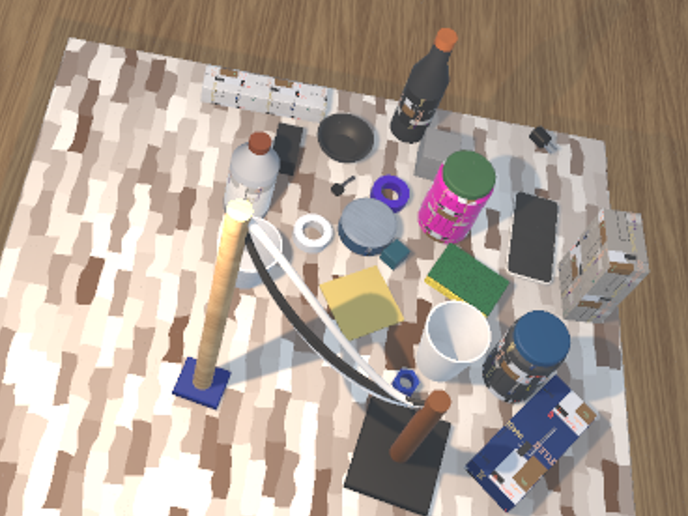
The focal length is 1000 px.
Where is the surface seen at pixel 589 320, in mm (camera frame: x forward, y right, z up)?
(1503, 370, -95)

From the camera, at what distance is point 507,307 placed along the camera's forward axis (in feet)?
4.903

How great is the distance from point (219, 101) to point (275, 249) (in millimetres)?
619

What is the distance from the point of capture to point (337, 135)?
62.12 inches

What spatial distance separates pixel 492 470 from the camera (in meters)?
1.329

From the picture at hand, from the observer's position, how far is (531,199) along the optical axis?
5.212 feet

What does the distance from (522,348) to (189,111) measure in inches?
24.83

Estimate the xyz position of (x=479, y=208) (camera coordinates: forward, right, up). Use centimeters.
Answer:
(144.1, 19.6, 7.1)

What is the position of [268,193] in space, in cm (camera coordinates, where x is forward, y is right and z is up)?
(141.8, -10.6, 9.1)

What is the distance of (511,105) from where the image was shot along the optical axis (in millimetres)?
2549

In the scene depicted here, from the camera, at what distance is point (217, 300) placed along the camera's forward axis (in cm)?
110.2

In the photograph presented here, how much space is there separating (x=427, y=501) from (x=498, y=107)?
143.5cm

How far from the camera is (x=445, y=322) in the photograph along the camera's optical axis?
1403mm

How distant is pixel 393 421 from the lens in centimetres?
135.9

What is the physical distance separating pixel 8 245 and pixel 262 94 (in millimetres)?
430

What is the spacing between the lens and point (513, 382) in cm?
136.1

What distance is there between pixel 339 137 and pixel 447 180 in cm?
24.2
